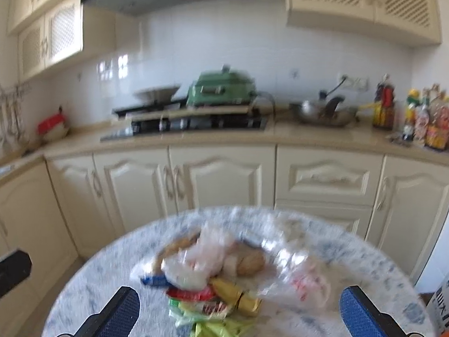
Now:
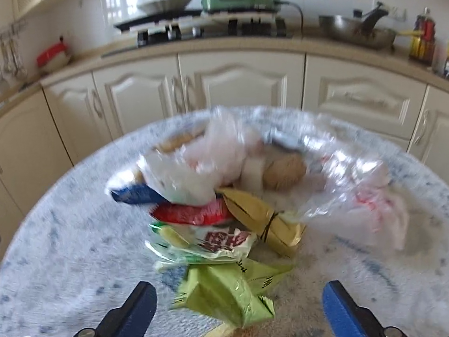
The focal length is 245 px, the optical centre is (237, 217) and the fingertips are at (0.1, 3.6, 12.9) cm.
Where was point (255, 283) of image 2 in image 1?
[231, 331]
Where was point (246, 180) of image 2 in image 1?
[226, 271]
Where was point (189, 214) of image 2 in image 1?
[191, 294]
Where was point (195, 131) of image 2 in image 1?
[190, 235]
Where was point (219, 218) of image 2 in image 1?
[209, 296]
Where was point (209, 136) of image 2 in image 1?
[200, 244]
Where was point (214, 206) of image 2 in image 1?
[206, 290]
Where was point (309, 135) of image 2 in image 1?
[266, 238]
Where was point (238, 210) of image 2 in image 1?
[220, 291]
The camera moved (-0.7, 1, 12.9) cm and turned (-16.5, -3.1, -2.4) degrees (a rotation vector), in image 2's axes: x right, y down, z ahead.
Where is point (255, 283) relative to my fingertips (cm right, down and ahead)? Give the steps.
In image 1: (231, 331)
Lens distortion: too large to triangulate
Estimated depth ≈ 13.8 cm
Right of the camera = (x - centre x) · depth / focal length = (255 - 237) · 13.8 / 245 = 1.0 cm
Down from the camera = (y - centre y) · depth / focal length = (283 - 217) · 13.8 / 245 = 3.7 cm
Offset = (right, down, depth) - fingertips = (1.0, 3.7, 13.8) - (0.1, 3.6, 12.9) = (0.9, 0.1, 0.9) cm
Between the fingers? maybe
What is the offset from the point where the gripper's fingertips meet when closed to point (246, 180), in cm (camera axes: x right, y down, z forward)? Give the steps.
In image 1: (226, 271)
Lens distortion: too large to triangulate
Estimated depth ≈ 22.5 cm
Right of the camera = (x - centre x) · depth / focal length = (246 - 237) · 22.5 / 245 = 0.8 cm
Down from the camera = (y - centre y) · depth / focal length = (180 - 217) · 22.5 / 245 = -3.4 cm
Offset = (right, down, depth) - fingertips = (0.8, -3.4, 22.5) - (0.1, 3.6, 12.9) = (0.7, -7.0, 9.6) cm
Between the fingers? no
